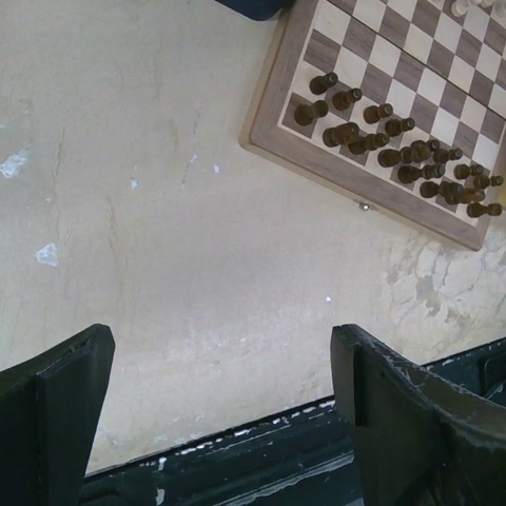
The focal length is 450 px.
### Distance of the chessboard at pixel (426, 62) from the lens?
~438 mm

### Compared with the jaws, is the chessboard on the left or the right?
right

